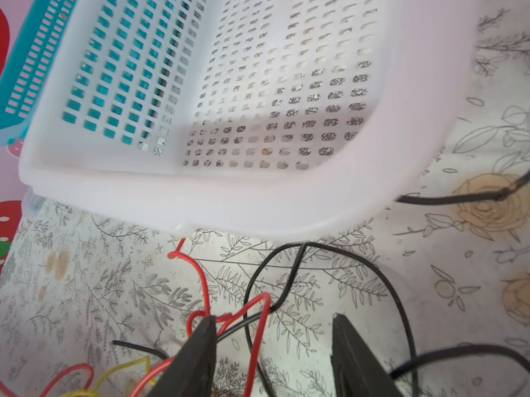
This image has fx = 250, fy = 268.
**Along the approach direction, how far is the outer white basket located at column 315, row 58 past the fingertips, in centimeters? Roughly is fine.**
The outer white basket located at column 315, row 58: 15cm.

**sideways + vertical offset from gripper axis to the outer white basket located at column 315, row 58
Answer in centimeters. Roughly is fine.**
Move the gripper 3cm right and 8cm up.

